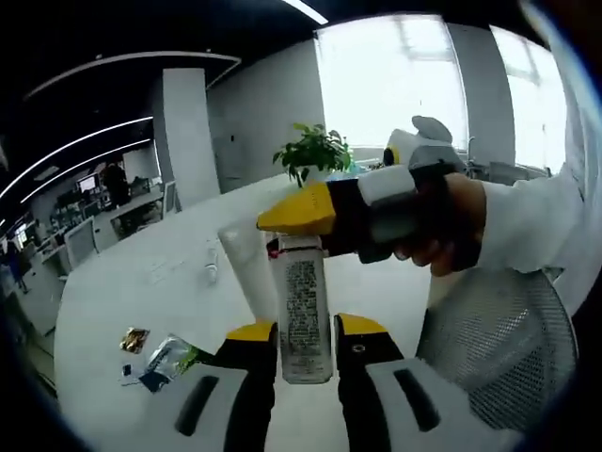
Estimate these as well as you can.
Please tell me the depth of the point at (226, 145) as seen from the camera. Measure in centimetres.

345.6

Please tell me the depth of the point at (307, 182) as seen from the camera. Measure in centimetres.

99.5

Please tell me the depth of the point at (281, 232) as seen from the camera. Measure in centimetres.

11.4

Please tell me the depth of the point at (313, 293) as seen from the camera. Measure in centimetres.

10.8

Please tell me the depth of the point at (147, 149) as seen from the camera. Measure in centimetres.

405.3

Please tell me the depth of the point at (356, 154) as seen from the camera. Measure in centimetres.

229.5

